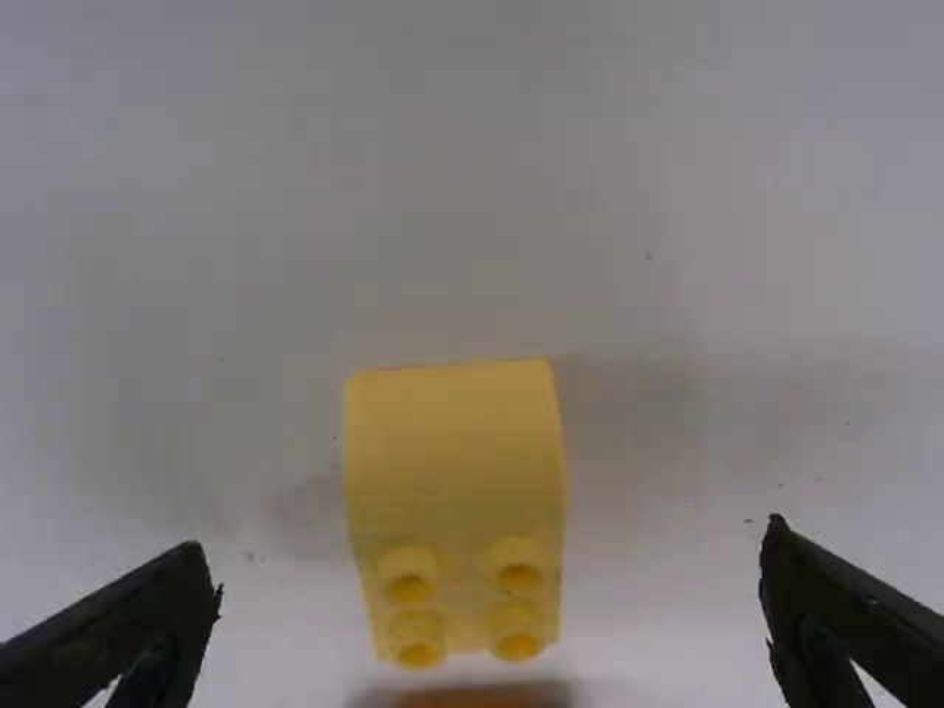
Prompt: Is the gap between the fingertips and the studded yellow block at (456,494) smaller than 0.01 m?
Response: No.

